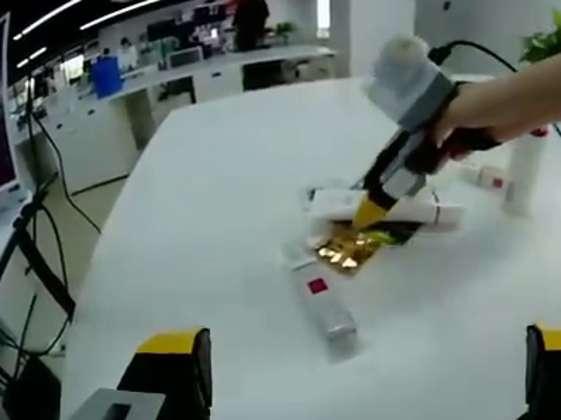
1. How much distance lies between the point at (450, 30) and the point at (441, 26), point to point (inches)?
~5.7 inches
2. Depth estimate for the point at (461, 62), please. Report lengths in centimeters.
~241.8 centimeters
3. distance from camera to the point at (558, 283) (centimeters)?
~20.7 centimeters
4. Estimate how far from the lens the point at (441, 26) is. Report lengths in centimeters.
~244.4 centimeters
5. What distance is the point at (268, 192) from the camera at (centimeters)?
~45.2 centimeters
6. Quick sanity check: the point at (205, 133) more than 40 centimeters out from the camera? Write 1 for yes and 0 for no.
1
